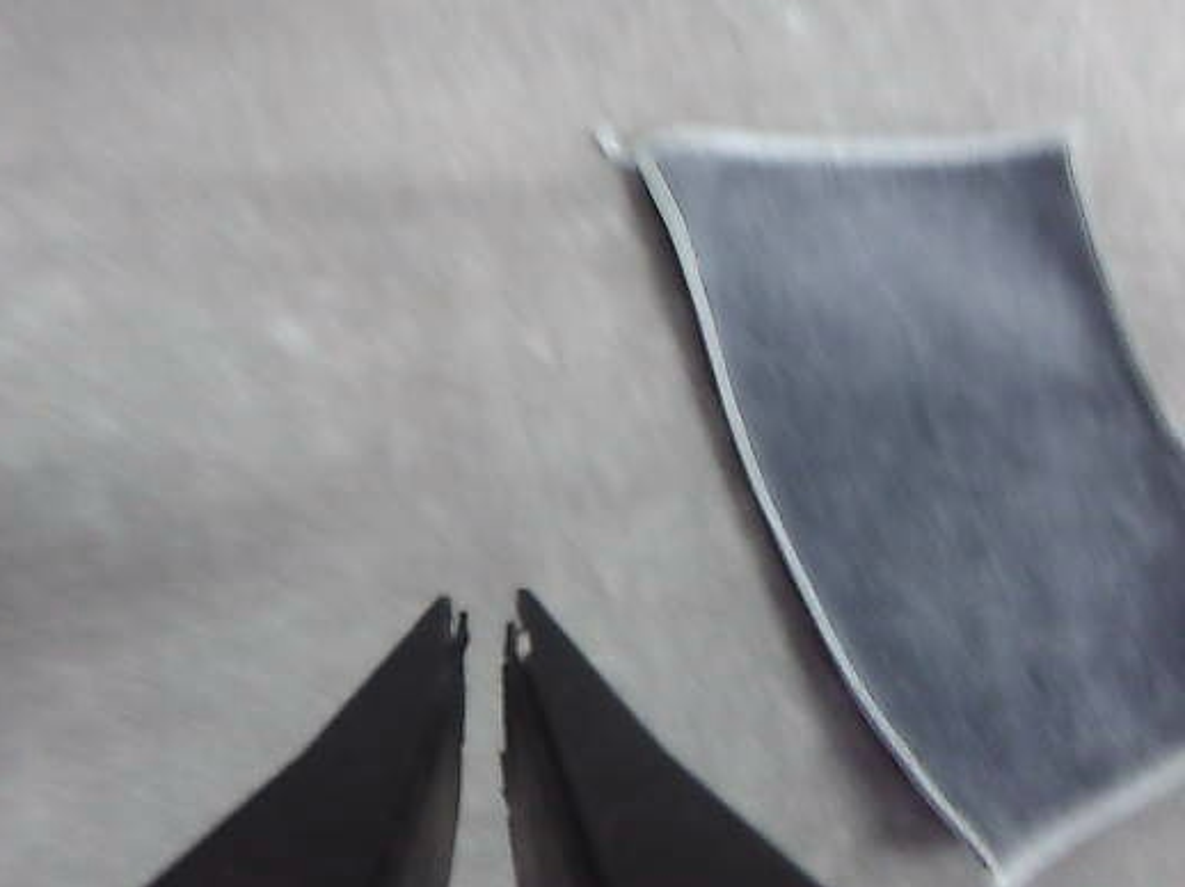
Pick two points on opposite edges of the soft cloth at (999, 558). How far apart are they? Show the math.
Physical size ~ 25.4 cm
Opposite edges: (842, 144), (1102, 826)
Size in the image = sqrt((1102 - 842)**2 + (826 - 144)**2) = 730 px
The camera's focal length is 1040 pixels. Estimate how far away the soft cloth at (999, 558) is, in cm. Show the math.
Depth = focal length * physical size / size in the image = 1040 * 25.4 / 730 = 36.2 cm
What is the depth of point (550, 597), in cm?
27.8
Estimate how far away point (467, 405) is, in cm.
29.0
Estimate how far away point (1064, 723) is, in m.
0.336
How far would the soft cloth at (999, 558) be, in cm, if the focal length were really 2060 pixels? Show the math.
Depth = focal length * physical size / size in the image = 2060 * 25.4 / 730 = 71.7 cm
